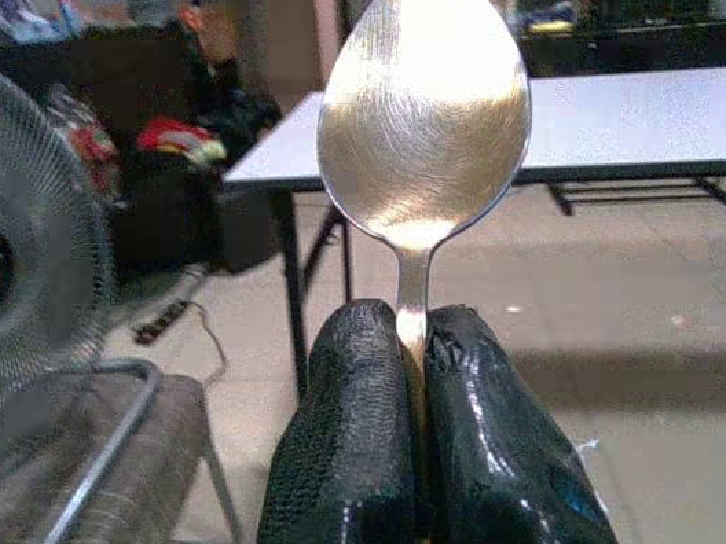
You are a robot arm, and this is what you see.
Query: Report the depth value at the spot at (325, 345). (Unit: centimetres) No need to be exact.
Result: Maybe 9 centimetres.
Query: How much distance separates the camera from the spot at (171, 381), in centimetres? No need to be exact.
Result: Close to 80 centimetres.
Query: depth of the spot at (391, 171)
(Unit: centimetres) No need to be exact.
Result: It's roughly 12 centimetres from the lens.
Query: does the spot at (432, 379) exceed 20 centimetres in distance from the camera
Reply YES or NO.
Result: NO
